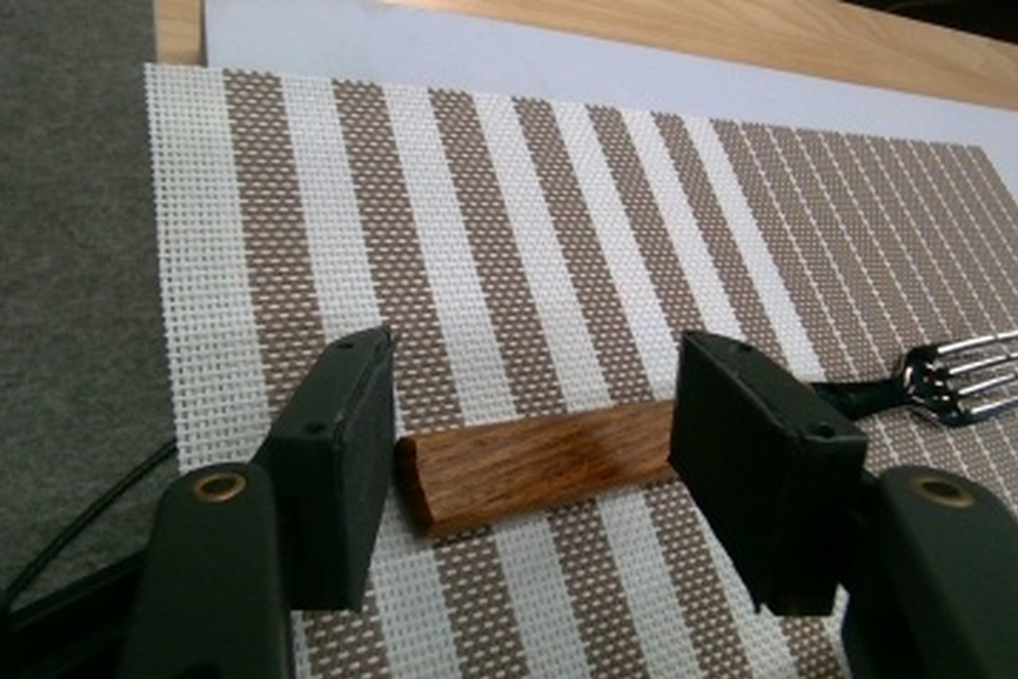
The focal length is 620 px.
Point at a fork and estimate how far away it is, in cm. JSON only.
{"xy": [928, 386], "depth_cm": 16.8}
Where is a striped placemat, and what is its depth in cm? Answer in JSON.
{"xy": [551, 232], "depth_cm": 14.4}
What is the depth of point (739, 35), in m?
0.258
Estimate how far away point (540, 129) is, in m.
0.157
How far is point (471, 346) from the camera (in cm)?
12.5
